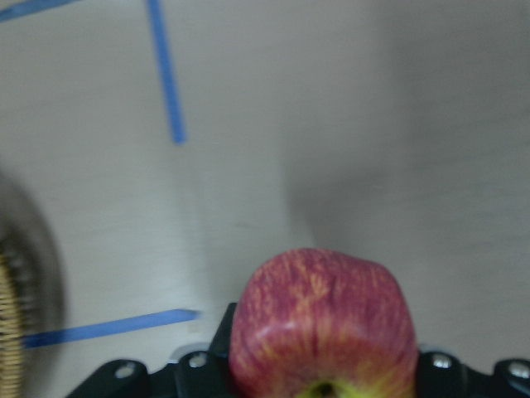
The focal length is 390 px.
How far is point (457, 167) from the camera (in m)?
0.261
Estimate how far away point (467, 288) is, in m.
0.268
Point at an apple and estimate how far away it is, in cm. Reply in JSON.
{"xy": [323, 327], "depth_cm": 10.7}
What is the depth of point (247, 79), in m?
0.264
